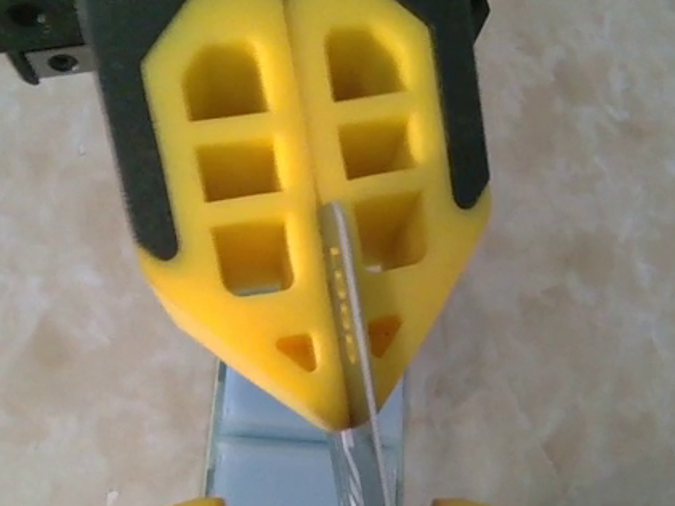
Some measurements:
**Which sits further from the lens, the point at <584, 268> or the point at <196, 469>?**
The point at <584, 268>

**Which sits further from the lens, the point at <48, 58> or the point at <382, 152>?**
The point at <48, 58>

**Which sits further from the lens, the point at <361, 146> or the point at <510, 237>?**
The point at <510, 237>

